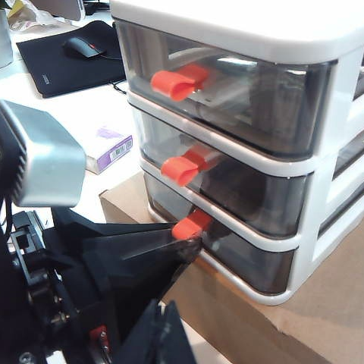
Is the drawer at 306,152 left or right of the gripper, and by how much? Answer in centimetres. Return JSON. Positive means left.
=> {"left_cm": -5.3}
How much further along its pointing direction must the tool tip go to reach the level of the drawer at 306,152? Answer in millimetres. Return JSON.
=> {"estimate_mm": 67}
